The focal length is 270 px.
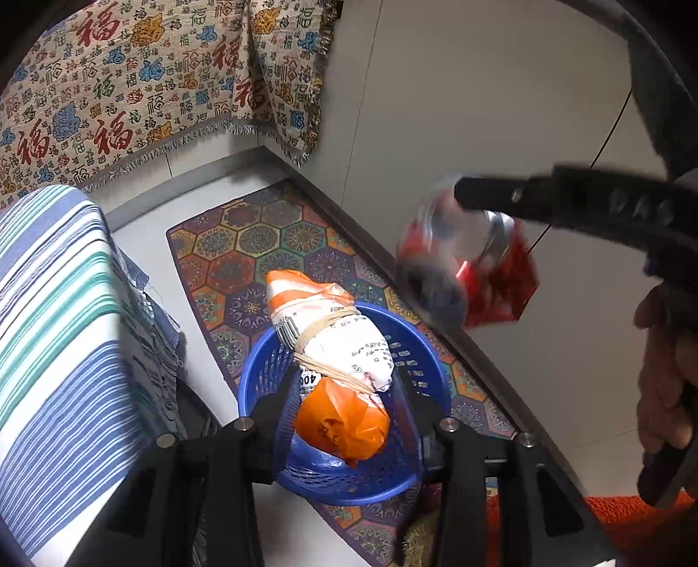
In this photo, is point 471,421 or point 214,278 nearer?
point 471,421

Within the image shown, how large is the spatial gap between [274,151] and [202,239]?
371 mm

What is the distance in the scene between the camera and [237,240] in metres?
0.70

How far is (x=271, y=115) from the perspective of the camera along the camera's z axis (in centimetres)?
61.1

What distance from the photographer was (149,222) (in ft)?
2.27

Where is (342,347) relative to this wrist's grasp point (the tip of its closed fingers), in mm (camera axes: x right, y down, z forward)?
(0, -17, -25)

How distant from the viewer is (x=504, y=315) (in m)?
0.13

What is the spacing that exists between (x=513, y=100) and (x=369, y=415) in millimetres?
395

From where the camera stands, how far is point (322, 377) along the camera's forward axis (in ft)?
0.33

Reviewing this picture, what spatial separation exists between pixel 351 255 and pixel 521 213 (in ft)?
2.13

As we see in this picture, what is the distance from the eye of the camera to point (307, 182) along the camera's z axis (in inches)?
30.03

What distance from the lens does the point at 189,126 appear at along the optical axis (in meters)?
0.57

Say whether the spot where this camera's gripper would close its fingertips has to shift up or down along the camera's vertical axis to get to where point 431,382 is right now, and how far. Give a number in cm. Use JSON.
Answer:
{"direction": "down", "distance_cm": 7.1}

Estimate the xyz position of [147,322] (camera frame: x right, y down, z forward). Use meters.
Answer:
(-0.235, 0.025, 0.257)

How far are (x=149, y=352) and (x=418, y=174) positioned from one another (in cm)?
47.6

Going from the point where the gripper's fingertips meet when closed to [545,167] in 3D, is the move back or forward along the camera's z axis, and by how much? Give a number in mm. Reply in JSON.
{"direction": "forward", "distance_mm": 114}

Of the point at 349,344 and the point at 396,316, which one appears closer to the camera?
the point at 349,344

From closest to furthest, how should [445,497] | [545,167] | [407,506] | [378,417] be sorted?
[445,497]
[378,417]
[545,167]
[407,506]

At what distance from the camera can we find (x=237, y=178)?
856 mm

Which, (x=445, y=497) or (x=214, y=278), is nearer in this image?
(x=445, y=497)

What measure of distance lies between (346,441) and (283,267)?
24.47 inches

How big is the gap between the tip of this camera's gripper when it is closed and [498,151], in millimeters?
367

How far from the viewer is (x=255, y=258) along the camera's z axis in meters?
0.67

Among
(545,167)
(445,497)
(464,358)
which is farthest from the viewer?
(464,358)

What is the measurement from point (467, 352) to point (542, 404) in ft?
0.73

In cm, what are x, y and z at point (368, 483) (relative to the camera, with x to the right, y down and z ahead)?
(3.1, 23.0, 28.3)

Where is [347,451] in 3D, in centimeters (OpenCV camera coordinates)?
(0.1, 5.4, 8.6)
